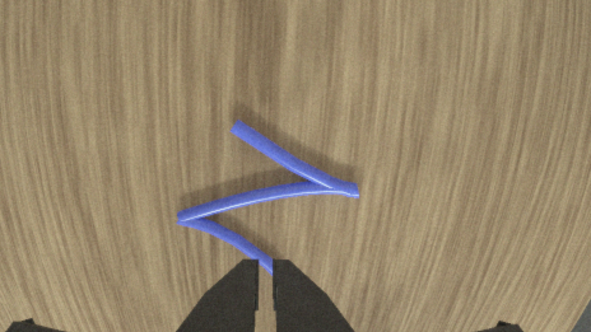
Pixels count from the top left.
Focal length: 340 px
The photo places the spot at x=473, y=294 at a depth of 7 inches.
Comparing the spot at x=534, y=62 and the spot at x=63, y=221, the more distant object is the spot at x=63, y=221.
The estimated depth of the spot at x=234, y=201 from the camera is 6 inches.
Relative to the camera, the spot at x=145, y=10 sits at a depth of 5 inches.
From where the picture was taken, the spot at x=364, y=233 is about 6 inches away.
